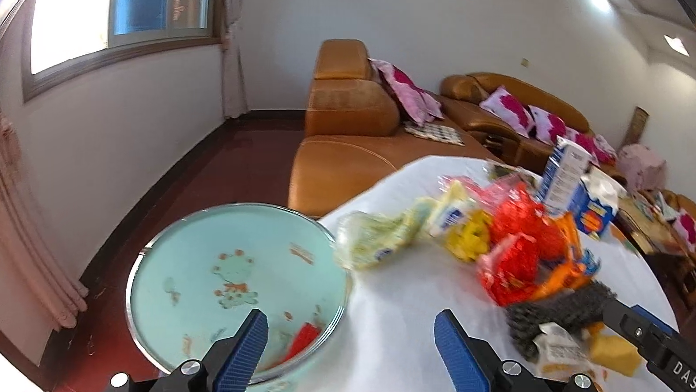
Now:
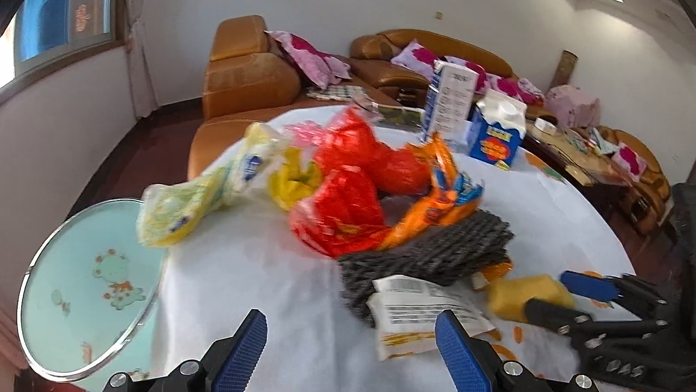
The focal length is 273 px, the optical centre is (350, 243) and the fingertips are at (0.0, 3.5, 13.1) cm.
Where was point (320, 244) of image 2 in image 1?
[493, 291]
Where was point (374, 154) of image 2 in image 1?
[535, 226]
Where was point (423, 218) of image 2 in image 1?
[562, 282]
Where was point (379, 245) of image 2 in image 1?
[529, 298]
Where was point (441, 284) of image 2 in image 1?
[569, 332]
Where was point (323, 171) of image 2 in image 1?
[499, 232]
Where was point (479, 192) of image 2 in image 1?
[597, 267]
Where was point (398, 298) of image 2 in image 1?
[555, 339]
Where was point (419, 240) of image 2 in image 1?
[558, 298]
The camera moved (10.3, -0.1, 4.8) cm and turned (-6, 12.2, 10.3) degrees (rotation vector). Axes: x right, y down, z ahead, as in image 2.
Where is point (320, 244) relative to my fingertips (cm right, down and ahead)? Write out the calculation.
In image 1: (493, 291)
Lens distortion: too large to triangulate
Depth by eye ~ 19.1 cm
Right of the camera = (x - centre x) * depth / focal length = (320 - 350) * 19.1 / 273 = -2.1 cm
Down from the camera = (y - centre y) * depth / focal length = (244 - 243) * 19.1 / 273 = 0.1 cm
From the fingertips = (right, down, depth) - fingertips = (-2.1, 0.1, 19.1) - (0.0, 3.5, 13.1) = (-2.1, -3.4, 6.0) cm
Between the fingers? no
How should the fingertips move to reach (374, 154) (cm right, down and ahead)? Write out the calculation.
In image 1: (535, 226)
Lens distortion: too large to triangulate
Depth by eye ~ 19.6 cm
Right of the camera ~ 1.8 cm
Down from the camera ~ -6.6 cm
From the fingertips = (right, down, depth) - fingertips = (1.8, -6.6, 19.6) - (0.0, 3.5, 13.1) = (1.8, -10.1, 6.5) cm
Between the fingers? no
